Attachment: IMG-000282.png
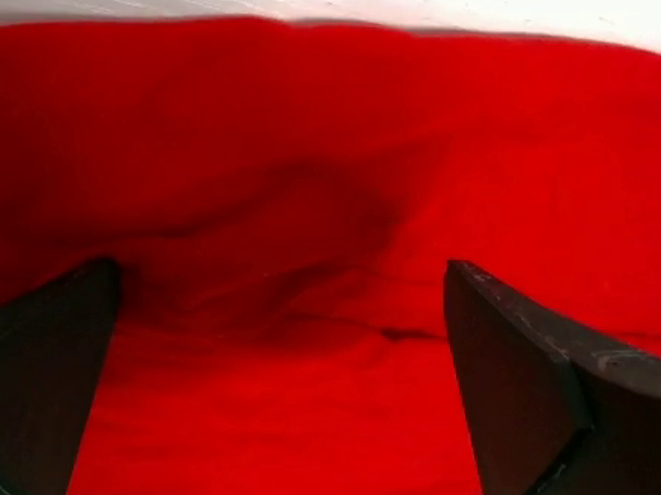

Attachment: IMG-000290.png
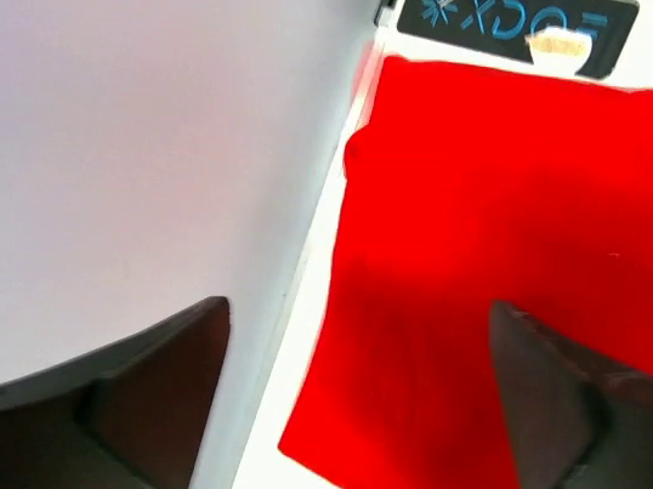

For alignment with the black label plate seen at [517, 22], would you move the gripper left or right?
Right.
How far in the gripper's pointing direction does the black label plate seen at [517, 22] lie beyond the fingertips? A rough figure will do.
15 cm.
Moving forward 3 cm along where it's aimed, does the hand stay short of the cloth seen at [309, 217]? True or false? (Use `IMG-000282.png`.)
False.
